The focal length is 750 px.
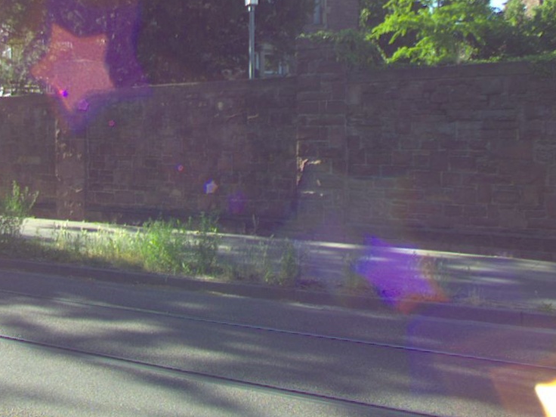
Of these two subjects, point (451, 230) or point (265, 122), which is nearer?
point (451, 230)

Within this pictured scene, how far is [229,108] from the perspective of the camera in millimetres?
11418

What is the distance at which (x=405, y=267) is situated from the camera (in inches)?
348

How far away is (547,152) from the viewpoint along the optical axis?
374 inches

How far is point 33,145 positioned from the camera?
13.5 meters

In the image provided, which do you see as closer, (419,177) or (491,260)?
(491,260)

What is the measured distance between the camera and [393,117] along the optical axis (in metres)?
10.3

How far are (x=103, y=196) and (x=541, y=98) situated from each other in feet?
22.7

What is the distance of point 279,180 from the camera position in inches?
437

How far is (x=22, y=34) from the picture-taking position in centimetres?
2133

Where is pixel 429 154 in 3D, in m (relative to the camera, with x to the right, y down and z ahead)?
(1.88, -0.69, 10.12)

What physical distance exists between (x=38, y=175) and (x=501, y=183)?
7938mm

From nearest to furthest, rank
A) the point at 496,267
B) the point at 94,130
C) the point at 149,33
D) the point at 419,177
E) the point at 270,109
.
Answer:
the point at 496,267 → the point at 419,177 → the point at 270,109 → the point at 94,130 → the point at 149,33

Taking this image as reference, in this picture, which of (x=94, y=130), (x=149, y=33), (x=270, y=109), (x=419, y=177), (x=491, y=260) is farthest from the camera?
(x=149, y=33)

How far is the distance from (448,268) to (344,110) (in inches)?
106

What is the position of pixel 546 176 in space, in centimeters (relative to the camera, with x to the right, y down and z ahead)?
(306, -39, 954)

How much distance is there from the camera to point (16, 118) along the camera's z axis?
1362 centimetres

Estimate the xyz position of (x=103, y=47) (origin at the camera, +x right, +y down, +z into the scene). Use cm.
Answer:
(-468, -420, 1963)

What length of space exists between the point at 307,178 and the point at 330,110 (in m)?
0.97

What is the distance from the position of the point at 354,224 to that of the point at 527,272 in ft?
8.23

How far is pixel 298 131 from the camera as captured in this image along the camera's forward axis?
1094 centimetres

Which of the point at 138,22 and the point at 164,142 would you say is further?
the point at 138,22

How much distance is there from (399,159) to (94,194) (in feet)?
17.5
